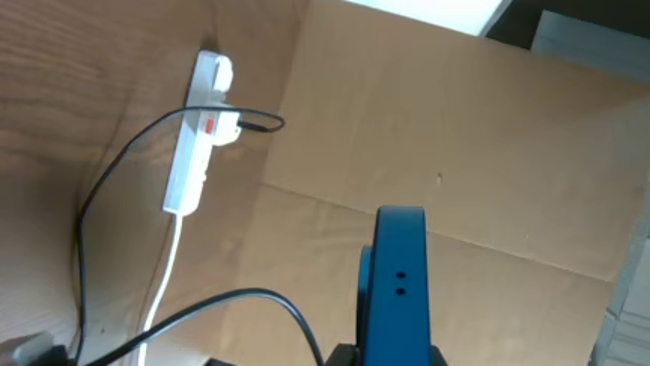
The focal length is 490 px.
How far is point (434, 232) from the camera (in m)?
1.03
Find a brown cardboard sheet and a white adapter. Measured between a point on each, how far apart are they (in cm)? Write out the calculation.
Brown cardboard sheet: pixel (476, 130), depth: about 100.4 cm
White adapter: pixel (209, 127), depth: about 59.2 cm
Offset in the image plane: about 39.7 cm
Depth offset = 100.4 - 59.2 = 41.2 cm
Straight-line distance = sqrt(offset in the image plane^2 + depth offset^2) = sqrt(39.7^2 + 41.2^2) = 57.2 cm
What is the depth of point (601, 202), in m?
0.99
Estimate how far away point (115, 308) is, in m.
0.57
